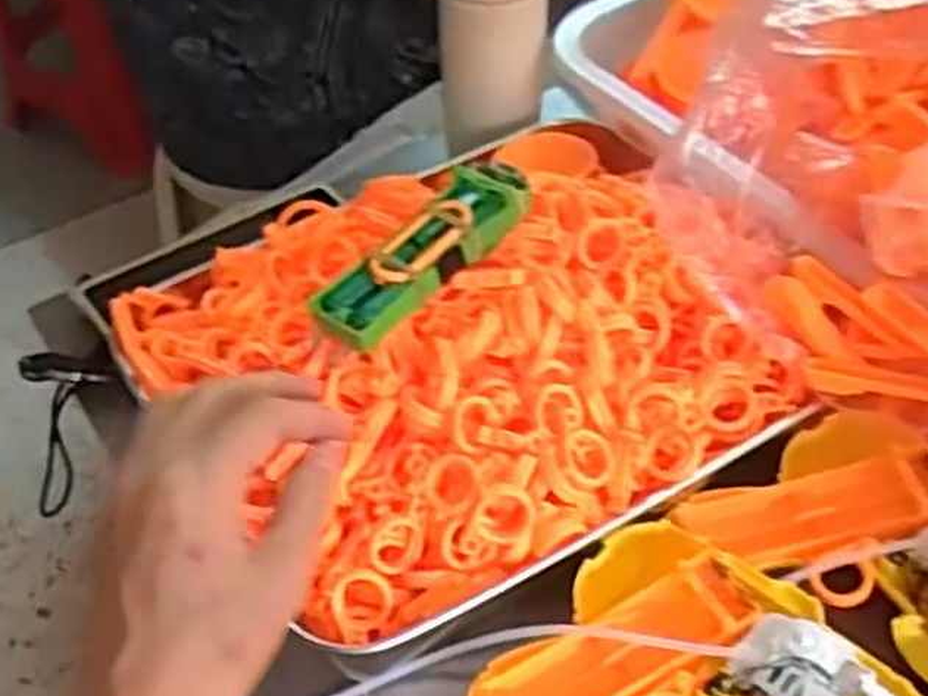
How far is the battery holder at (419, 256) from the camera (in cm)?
44.7
